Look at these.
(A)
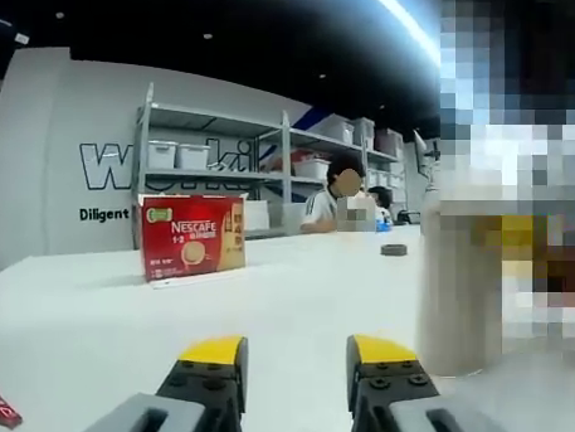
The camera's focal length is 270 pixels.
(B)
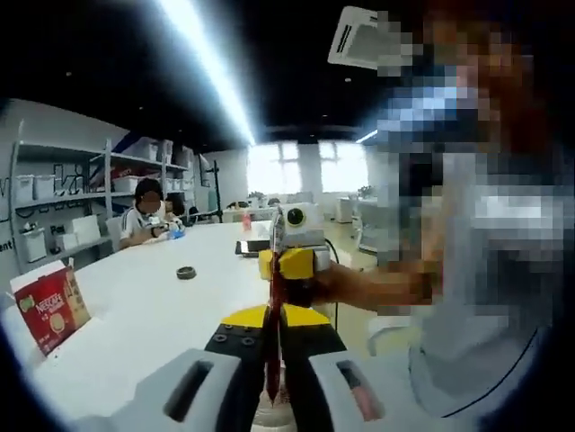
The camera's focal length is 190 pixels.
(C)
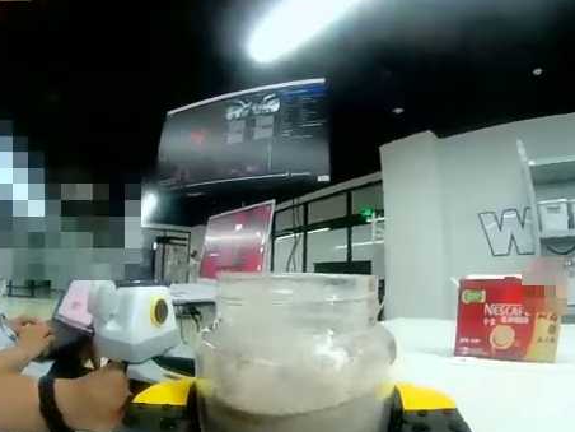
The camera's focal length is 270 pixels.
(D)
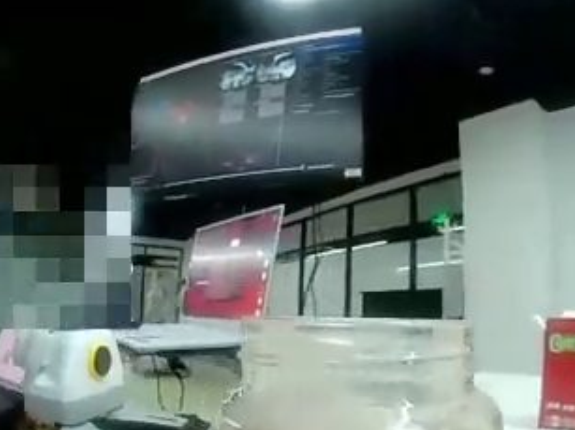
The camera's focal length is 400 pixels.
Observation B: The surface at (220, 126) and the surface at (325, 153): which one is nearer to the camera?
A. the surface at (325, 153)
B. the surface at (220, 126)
B. the surface at (220, 126)

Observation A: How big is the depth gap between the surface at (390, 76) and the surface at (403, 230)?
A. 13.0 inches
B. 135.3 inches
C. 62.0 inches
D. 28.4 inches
C. 62.0 inches

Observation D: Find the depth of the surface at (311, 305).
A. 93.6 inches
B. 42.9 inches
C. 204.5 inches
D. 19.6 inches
C. 204.5 inches

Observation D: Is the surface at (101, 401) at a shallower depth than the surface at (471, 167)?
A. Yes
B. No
A. Yes

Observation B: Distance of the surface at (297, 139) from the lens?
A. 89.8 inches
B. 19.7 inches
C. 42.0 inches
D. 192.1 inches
D. 192.1 inches

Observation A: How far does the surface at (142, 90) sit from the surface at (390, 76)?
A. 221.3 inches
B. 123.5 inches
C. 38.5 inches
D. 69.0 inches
B. 123.5 inches

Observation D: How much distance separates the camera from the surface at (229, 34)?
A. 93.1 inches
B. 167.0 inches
A. 93.1 inches

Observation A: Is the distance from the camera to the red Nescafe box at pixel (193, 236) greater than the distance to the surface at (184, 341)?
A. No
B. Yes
B. Yes

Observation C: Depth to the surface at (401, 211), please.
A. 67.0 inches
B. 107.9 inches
B. 107.9 inches

